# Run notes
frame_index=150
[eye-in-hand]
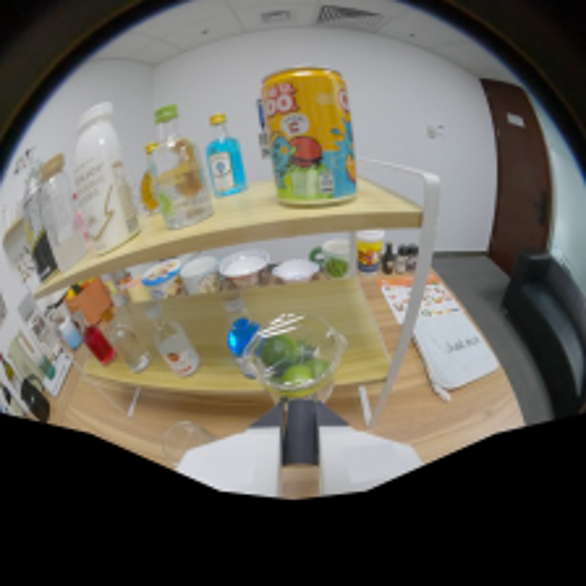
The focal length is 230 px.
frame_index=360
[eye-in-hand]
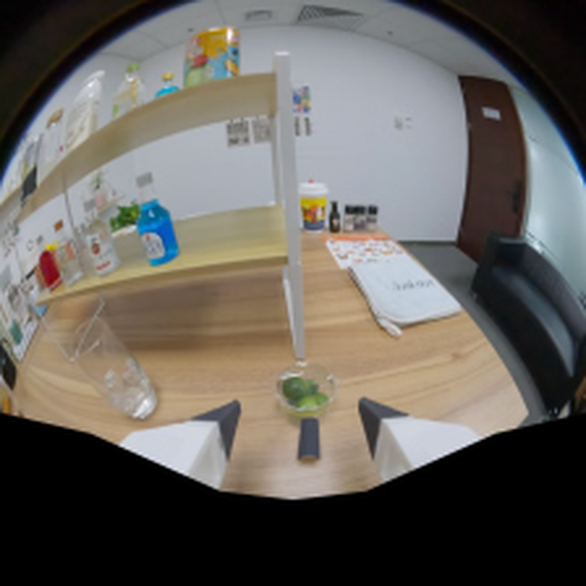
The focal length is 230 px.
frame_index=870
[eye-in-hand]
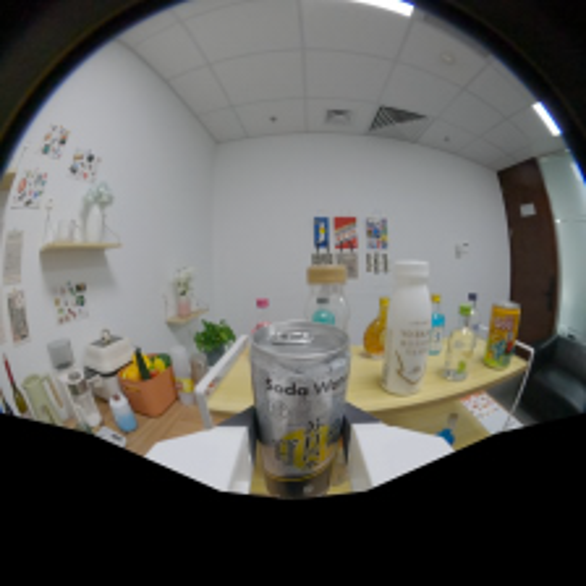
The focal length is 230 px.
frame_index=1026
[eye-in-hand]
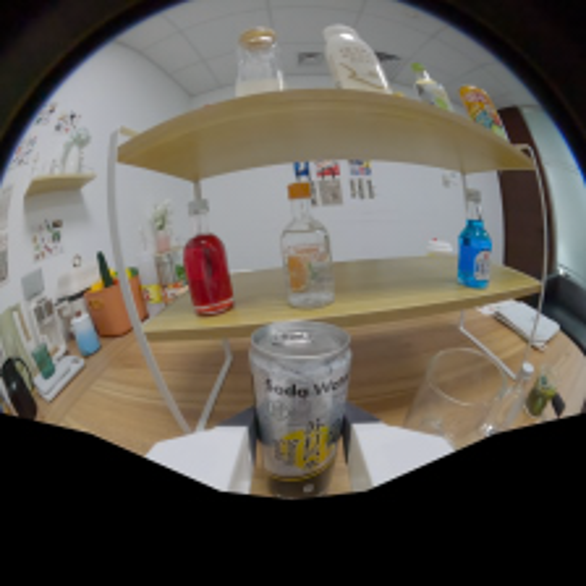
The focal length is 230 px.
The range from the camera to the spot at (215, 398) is 29.7 cm.
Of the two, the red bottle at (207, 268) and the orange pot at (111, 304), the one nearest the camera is the red bottle.
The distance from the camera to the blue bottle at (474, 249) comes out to 16.2 cm.
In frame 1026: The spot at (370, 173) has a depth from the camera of 174.0 cm.
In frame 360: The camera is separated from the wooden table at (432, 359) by 28.2 cm.
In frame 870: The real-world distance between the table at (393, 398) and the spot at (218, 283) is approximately 205.8 cm.
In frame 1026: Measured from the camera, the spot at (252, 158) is 25.1 cm away.
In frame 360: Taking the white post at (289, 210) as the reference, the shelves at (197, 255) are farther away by 4.2 cm.
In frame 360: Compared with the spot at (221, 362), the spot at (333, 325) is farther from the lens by 5.2 cm.
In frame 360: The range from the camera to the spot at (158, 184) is 163.3 cm.
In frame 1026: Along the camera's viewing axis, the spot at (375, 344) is 39.6 cm out.
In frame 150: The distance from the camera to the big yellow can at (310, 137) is 10.3 cm.
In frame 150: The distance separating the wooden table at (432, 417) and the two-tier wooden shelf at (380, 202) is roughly 36.0 cm.
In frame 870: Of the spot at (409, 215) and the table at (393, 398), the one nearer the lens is the table at (393, 398).
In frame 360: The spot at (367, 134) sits 160.3 cm from the camera.
